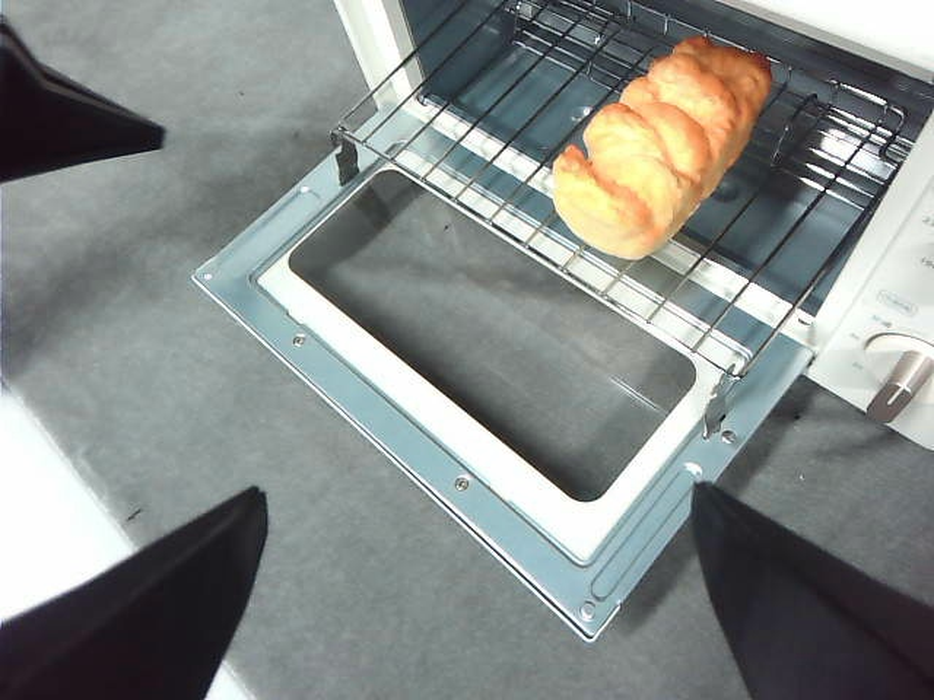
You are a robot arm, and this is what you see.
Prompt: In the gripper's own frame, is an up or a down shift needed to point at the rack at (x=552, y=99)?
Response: Up

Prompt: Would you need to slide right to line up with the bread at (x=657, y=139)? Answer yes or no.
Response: Yes

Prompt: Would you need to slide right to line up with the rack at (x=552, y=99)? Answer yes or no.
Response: Yes

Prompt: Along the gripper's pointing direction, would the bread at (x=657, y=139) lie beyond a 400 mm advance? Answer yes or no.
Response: No

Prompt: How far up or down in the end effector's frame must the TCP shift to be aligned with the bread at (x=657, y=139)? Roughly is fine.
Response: Up by 2 in

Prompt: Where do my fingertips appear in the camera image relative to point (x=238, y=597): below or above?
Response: Above

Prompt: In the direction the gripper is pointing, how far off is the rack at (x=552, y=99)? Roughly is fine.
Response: 14 in

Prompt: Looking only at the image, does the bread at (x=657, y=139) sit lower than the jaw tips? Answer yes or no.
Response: No

